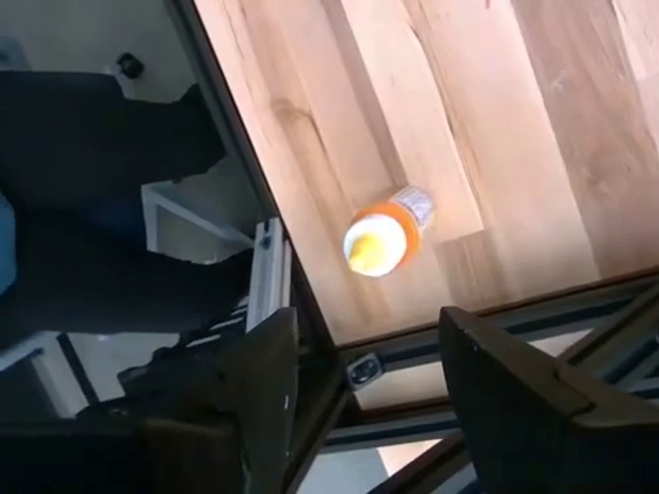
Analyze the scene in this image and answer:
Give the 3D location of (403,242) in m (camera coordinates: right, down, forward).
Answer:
(0.034, -0.002, 0.207)

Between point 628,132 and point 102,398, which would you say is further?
point 102,398

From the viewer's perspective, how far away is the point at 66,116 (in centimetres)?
65.7

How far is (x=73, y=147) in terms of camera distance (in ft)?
2.159

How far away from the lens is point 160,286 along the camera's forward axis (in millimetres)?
764

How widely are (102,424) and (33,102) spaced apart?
2.514ft

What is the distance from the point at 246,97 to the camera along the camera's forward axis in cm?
30.7

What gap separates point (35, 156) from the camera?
637 millimetres

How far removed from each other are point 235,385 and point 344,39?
0.258 m

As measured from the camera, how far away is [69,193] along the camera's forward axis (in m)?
0.681

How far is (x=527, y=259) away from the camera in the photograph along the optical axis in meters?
0.270

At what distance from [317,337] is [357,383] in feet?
0.172

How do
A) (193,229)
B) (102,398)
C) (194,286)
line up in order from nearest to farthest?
(194,286)
(193,229)
(102,398)

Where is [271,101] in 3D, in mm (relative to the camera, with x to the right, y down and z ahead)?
(-39, -99, 302)

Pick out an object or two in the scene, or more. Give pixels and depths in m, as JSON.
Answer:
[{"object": "orange-capped bottle", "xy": [383, 240], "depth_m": 0.200}]

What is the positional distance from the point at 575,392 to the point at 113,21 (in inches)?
60.17

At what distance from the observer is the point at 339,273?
0.315 m

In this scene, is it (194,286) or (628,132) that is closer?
(628,132)
